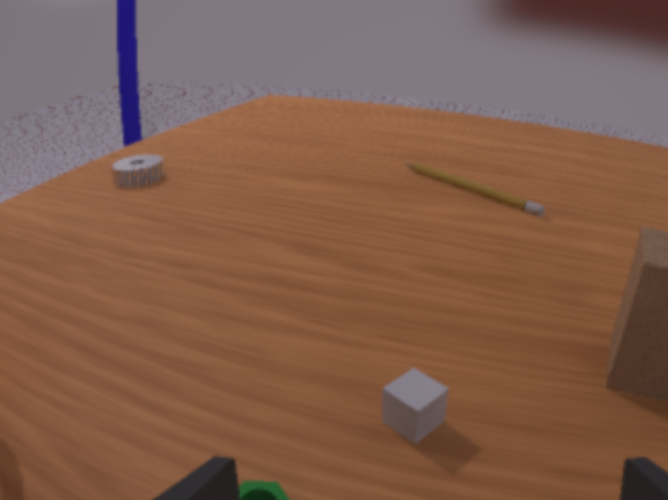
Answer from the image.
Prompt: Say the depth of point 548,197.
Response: about 42.5 cm

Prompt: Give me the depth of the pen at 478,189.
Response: about 42.1 cm

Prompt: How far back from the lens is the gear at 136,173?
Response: about 44.1 cm

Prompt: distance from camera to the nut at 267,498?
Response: about 15.9 cm

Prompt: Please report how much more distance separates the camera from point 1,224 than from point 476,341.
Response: about 13.4 cm

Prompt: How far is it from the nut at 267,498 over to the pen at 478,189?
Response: about 32.7 cm

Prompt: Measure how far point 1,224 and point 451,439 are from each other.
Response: about 38.6 cm

